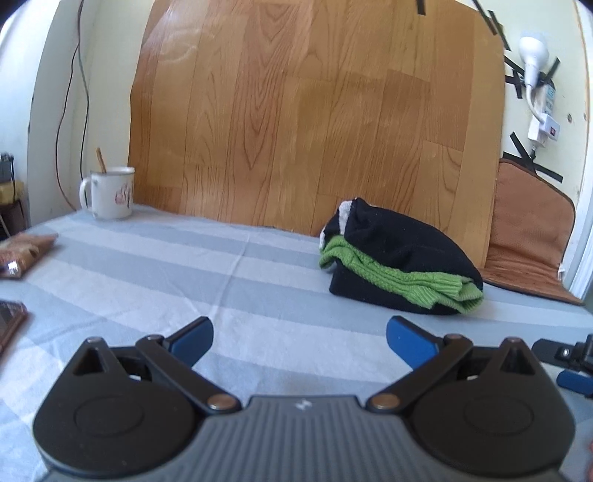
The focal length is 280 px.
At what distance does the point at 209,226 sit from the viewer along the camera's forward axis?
43.5 cm

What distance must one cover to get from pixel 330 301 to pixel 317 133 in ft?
1.000

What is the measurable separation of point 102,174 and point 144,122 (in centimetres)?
15.3

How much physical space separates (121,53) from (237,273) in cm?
55.1

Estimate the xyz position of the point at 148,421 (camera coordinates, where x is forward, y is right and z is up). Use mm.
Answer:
(47, -35, -38)

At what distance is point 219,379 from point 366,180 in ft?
1.339

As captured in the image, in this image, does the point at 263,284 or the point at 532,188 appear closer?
the point at 263,284

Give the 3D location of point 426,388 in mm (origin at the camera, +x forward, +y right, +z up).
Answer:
(63, 33, -36)

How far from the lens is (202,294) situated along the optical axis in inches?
9.58

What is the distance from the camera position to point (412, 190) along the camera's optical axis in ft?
1.518

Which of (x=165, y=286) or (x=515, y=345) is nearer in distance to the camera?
(x=515, y=345)

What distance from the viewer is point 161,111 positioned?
0.423 meters

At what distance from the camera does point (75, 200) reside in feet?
1.541

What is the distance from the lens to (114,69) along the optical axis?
1.254ft

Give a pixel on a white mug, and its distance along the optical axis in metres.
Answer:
[109,192], 0.362 metres

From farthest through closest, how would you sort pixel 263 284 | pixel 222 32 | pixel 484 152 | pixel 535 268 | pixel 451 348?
pixel 535 268
pixel 484 152
pixel 222 32
pixel 263 284
pixel 451 348

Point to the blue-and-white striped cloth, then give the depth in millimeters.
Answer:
(237, 267), 310 millimeters

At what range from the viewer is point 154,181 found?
1.571 ft

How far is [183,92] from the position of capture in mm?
409
